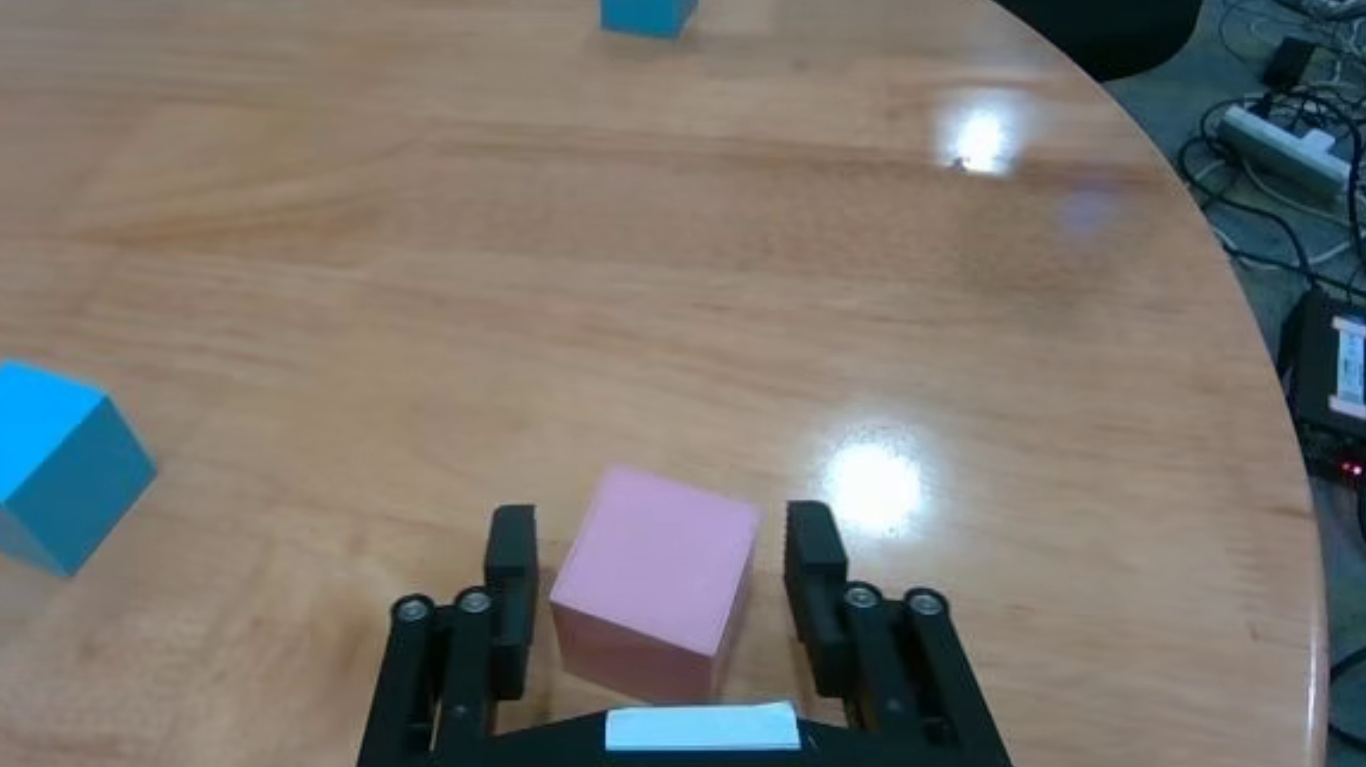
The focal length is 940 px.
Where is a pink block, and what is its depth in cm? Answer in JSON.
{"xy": [649, 587], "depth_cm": 15.9}
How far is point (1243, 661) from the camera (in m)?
0.177
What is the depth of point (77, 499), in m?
0.199
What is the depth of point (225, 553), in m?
0.205
